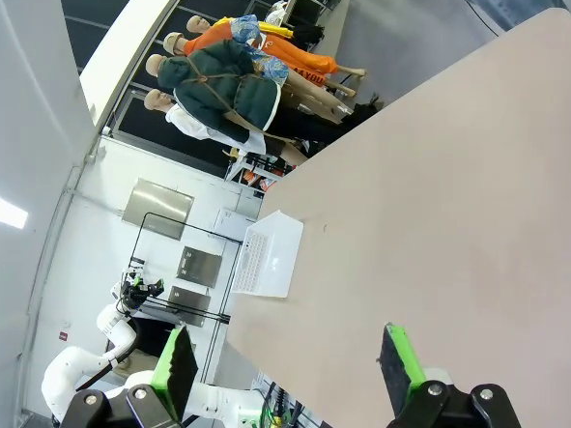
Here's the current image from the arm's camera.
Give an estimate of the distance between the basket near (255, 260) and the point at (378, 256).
57.9 cm

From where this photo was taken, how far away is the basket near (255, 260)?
106.4 cm

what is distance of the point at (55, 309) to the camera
350.5 cm

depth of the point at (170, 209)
422.6 cm

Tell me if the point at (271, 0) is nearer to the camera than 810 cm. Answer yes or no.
Yes

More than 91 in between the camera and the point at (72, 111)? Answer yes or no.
Yes

